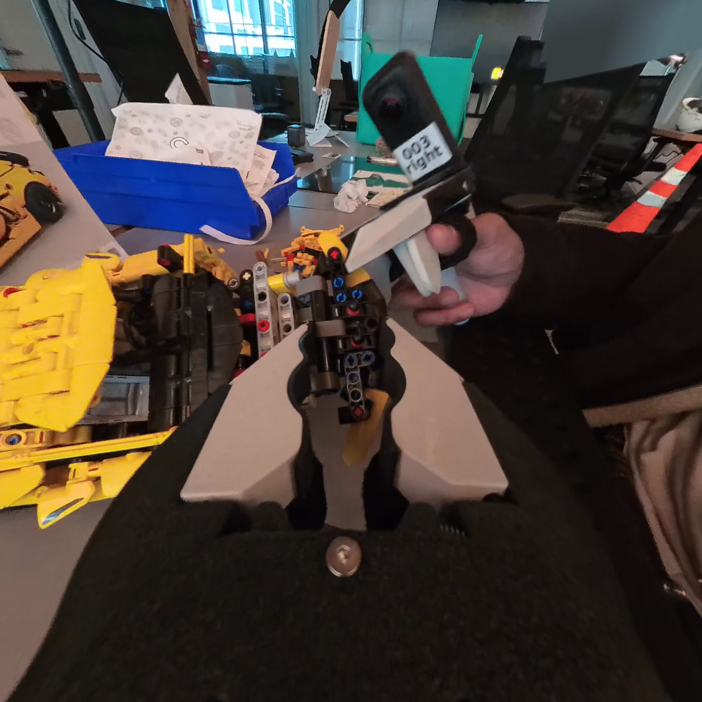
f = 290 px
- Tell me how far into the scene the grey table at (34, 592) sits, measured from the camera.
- Close to 5.8 inches.
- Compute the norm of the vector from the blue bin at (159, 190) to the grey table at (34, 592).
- Around 18.5 inches, point to point.
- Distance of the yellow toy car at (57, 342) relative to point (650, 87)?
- It comes to 150.7 inches.
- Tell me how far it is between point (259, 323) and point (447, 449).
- Straight line: 4.1 inches.
